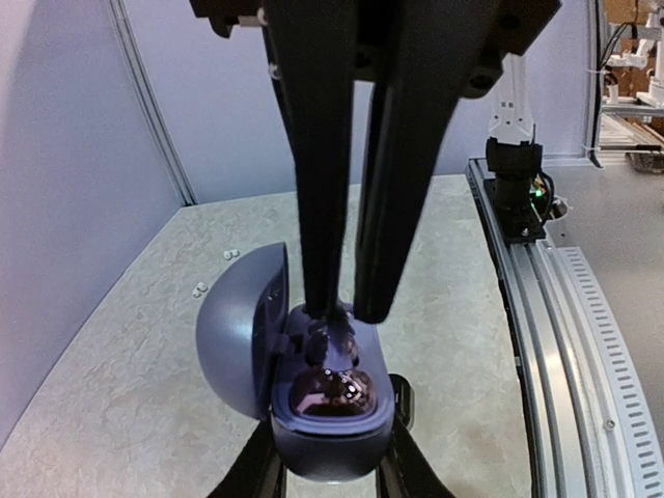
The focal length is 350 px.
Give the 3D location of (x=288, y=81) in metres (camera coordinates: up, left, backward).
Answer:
(0.025, 0.006, -0.049)

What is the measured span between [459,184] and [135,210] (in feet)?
2.345

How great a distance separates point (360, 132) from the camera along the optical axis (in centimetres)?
69.7

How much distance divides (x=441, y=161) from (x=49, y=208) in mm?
812

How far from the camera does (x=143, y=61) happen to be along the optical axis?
71.9 centimetres

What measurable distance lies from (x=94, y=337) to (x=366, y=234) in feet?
2.080

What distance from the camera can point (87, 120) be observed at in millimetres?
596

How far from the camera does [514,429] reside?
0.270m

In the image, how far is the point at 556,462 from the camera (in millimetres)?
229

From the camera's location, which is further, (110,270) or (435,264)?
(110,270)

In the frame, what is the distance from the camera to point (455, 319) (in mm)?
400

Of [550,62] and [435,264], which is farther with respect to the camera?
[550,62]

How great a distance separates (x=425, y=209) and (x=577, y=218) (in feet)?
0.888

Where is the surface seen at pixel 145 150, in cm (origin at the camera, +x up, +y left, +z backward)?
(23.2, 45.6, -77.8)

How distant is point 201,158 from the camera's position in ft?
2.821

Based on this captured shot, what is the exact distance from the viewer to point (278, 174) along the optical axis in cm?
84.4

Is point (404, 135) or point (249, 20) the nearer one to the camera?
point (404, 135)

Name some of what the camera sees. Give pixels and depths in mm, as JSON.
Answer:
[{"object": "glossy dark earbud", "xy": [330, 388], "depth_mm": 66}, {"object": "metal rail", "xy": [550, 311], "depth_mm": 368}, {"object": "purple charging case", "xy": [330, 431], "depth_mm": 62}]
